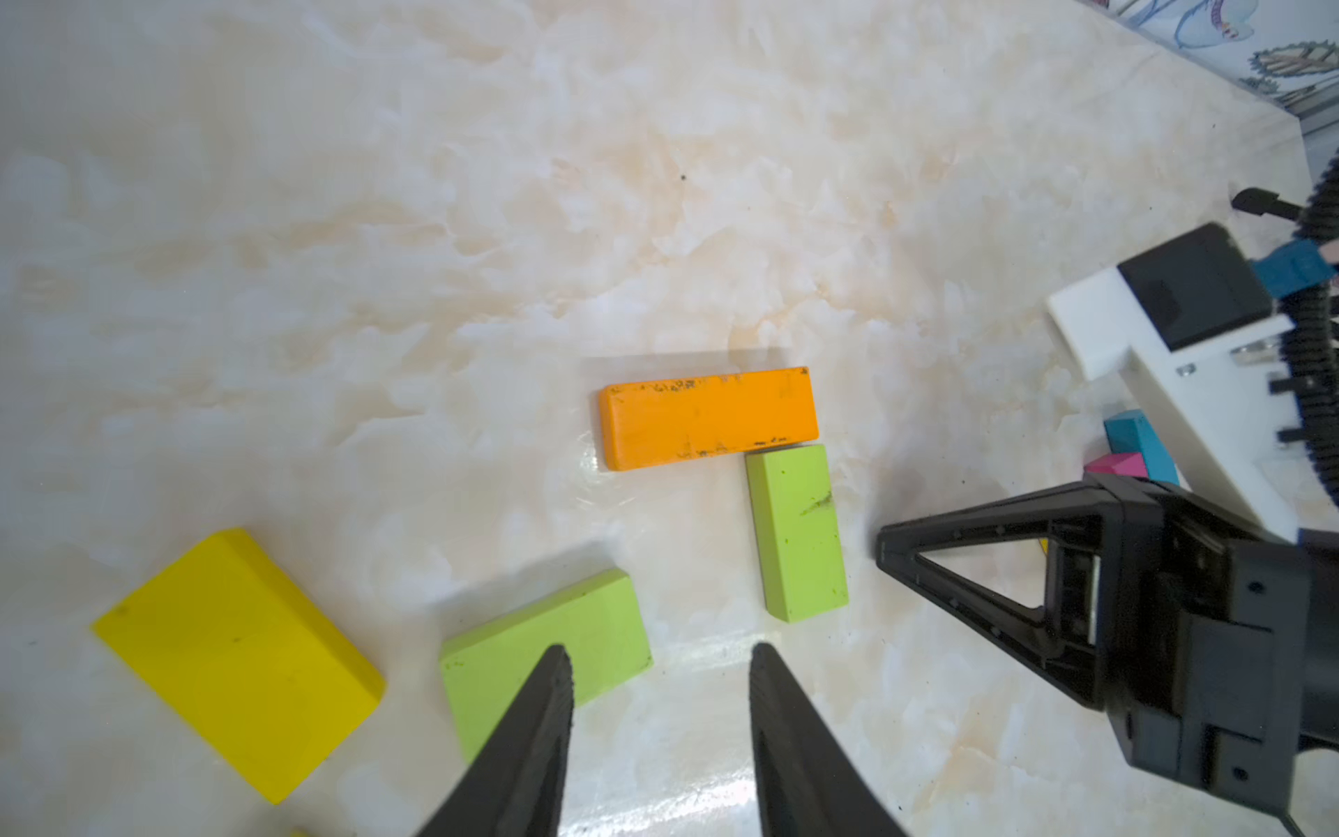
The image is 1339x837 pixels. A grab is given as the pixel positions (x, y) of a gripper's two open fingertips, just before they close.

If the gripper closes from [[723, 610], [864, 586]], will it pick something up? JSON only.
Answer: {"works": false, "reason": "off_balance"}

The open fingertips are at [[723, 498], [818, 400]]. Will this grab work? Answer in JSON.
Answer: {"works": true}

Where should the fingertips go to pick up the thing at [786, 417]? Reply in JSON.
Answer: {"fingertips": [[722, 491], [729, 348]]}

